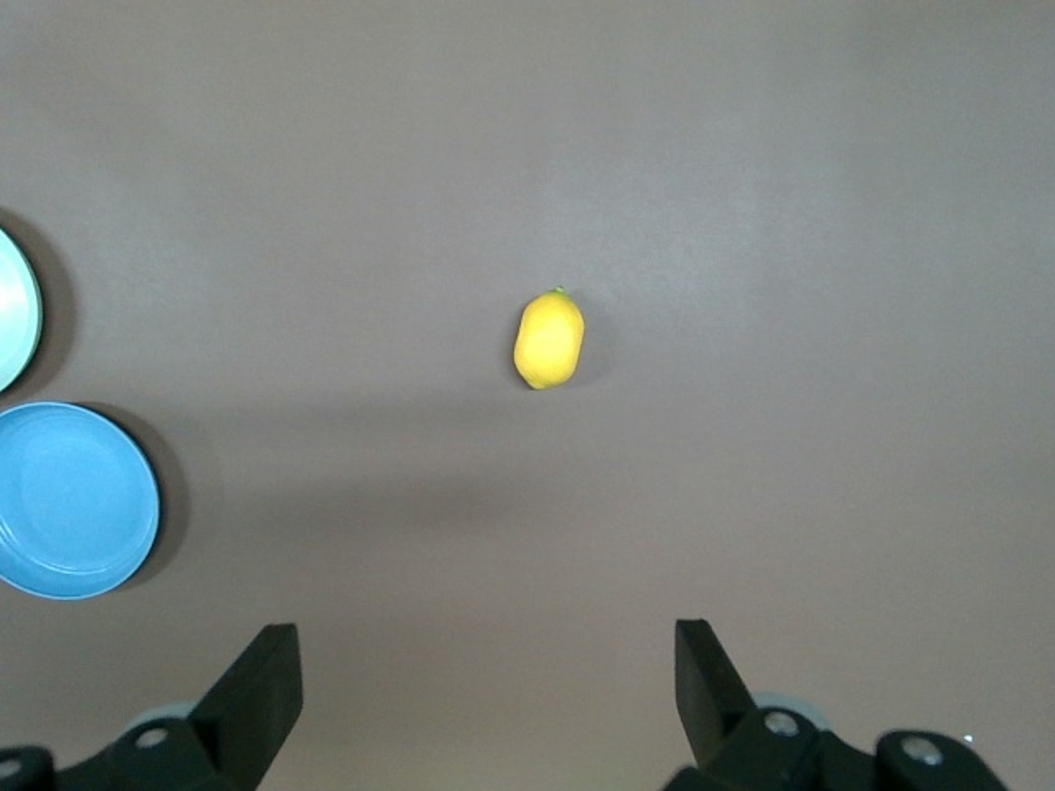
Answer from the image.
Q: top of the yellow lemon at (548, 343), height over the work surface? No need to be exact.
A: 0.05m
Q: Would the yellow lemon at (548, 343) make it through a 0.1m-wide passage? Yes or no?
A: yes
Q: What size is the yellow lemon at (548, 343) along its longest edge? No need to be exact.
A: 0.09m
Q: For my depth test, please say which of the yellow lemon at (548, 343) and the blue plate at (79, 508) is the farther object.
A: the blue plate
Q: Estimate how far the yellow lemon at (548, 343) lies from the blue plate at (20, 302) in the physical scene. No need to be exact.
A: 0.51m
